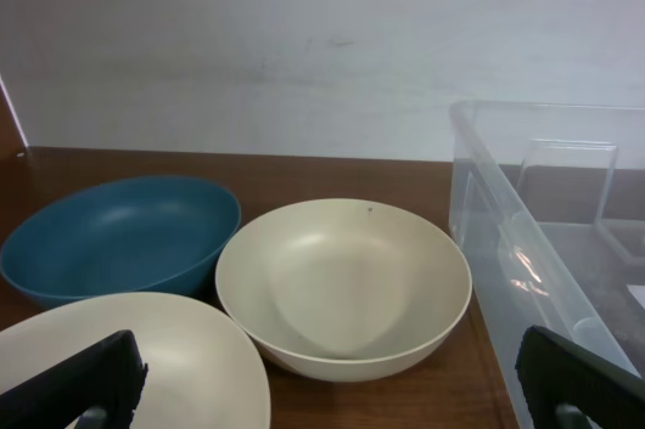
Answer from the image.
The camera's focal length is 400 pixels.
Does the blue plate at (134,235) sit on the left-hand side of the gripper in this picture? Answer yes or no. yes
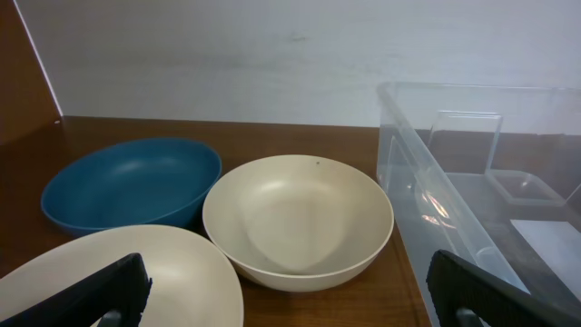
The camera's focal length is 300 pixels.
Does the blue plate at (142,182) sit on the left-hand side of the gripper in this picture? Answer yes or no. yes
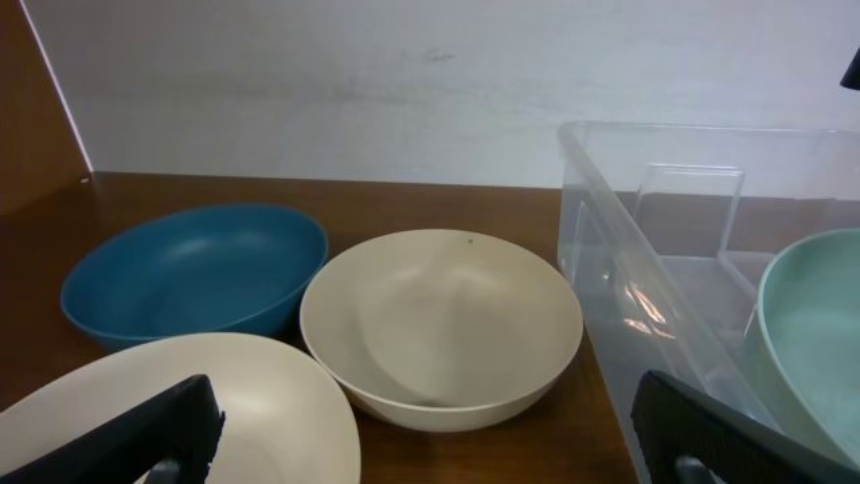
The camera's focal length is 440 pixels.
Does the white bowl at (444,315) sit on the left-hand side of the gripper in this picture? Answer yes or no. no
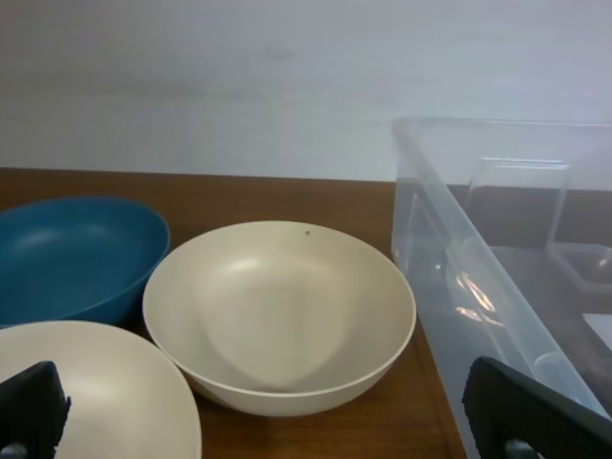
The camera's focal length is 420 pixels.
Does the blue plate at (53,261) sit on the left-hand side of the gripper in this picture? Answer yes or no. yes
